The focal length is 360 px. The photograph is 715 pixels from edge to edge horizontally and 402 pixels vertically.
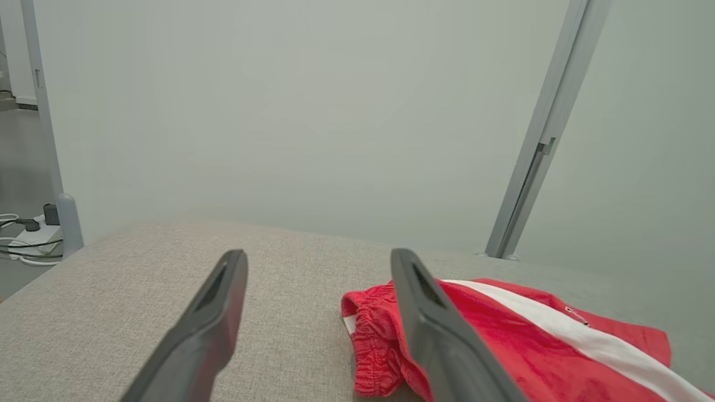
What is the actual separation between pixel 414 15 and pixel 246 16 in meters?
0.299

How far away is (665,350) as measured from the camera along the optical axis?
1.016ft

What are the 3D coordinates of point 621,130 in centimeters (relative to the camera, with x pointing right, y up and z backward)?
(51.0, 13.5, -73.5)

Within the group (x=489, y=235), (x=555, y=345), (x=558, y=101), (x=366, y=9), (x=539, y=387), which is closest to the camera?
(x=539, y=387)

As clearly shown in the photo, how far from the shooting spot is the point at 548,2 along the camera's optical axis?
25.64 inches

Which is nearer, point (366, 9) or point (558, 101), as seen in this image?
point (366, 9)

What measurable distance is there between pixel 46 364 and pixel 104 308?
67mm

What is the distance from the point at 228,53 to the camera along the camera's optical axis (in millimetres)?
669

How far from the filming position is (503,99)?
2.326ft

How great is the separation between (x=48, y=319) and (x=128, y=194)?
0.562 meters

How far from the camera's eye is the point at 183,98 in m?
0.697

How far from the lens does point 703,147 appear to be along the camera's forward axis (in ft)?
2.429

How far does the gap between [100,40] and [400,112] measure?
590mm

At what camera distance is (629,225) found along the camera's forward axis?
80.6 centimetres

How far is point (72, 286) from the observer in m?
0.326

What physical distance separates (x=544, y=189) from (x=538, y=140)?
0.348 ft

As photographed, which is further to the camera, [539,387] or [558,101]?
[558,101]

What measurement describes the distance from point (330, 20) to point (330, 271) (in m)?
0.474

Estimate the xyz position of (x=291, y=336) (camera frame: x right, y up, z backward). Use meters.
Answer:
(-0.053, -0.110, -0.290)

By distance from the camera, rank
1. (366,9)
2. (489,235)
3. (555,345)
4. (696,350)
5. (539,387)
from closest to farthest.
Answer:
1. (539,387)
2. (555,345)
3. (696,350)
4. (366,9)
5. (489,235)

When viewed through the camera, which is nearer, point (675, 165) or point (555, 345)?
point (555, 345)

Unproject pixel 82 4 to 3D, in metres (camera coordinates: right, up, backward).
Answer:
(-0.509, 0.366, -0.629)

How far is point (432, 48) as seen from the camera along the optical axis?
0.675 meters
